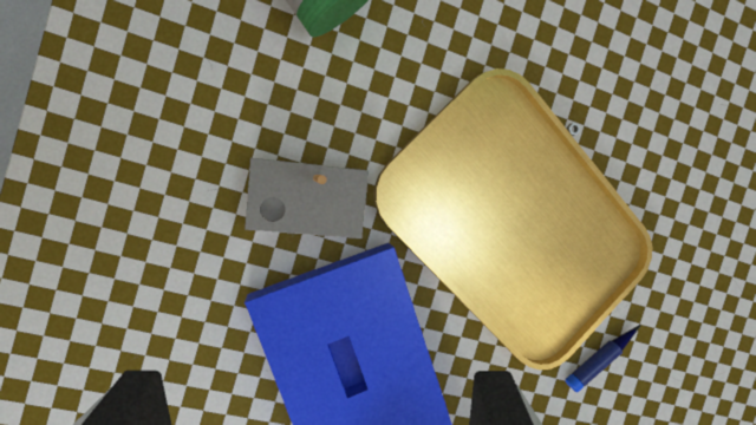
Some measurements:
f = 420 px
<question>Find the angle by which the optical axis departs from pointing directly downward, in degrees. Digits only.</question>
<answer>12</answer>
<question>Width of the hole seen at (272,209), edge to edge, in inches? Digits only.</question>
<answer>0.7</answer>
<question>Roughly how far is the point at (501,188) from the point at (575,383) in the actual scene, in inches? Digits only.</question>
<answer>7.5</answer>
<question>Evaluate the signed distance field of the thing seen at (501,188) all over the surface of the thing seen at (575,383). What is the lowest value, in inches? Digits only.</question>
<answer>0.8</answer>
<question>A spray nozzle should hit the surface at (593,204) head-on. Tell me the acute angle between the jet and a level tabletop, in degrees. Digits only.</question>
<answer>90</answer>
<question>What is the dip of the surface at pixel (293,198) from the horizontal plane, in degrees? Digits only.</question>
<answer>0</answer>
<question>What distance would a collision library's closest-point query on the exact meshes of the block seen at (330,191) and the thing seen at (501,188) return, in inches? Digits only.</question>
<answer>0.4</answer>
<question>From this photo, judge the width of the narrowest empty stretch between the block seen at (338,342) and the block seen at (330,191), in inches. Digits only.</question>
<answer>0.6</answer>
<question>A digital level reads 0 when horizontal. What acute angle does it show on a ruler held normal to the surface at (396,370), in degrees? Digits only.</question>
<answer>90</answer>
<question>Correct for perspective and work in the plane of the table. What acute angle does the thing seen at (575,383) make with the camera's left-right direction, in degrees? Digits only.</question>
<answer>37</answer>
